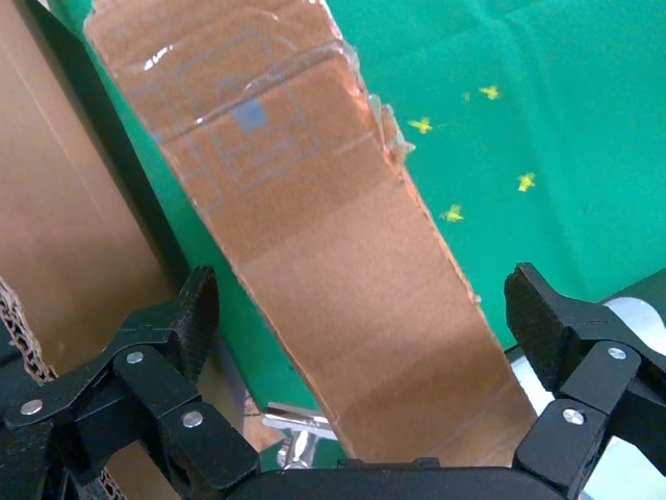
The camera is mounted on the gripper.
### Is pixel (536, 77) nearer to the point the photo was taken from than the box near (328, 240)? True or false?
false

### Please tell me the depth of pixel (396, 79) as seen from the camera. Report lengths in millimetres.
Roughly 341 mm.

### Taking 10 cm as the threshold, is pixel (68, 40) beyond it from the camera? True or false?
true

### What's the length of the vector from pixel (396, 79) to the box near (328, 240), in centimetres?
approx 26.0 cm

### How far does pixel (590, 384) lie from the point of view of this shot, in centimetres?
It's roughly 9.6 cm from the lens.

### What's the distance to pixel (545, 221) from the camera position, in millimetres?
It's about 366 mm away.

